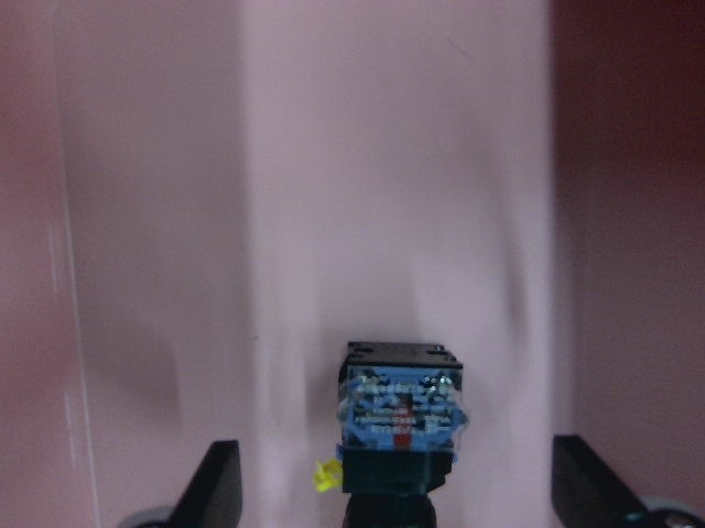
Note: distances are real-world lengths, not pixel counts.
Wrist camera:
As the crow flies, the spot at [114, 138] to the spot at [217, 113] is 33 millimeters.
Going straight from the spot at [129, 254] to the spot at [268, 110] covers 64 millimeters.
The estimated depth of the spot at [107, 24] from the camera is 156 millimeters.
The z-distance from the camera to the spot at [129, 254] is 164 millimeters.
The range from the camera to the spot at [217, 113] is 159 millimeters.
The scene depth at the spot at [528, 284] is 167 millimeters.
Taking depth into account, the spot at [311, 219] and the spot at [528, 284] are 74 millimeters apart.
